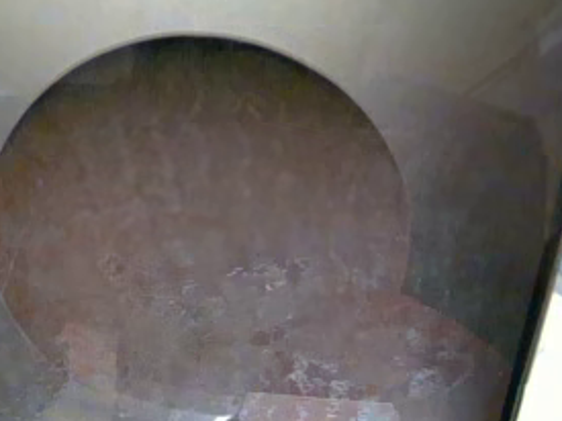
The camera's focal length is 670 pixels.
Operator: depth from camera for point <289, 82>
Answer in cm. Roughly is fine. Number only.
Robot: 7
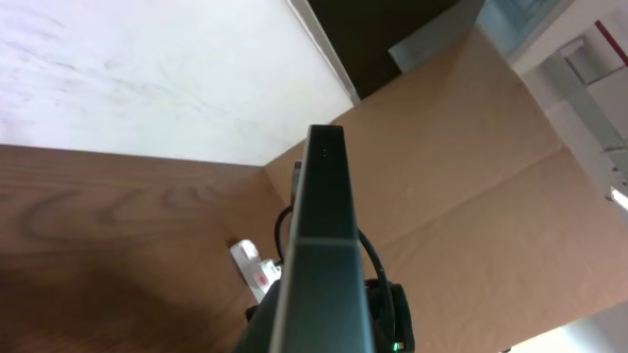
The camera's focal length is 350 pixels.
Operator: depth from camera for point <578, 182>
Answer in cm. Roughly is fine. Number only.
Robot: 87
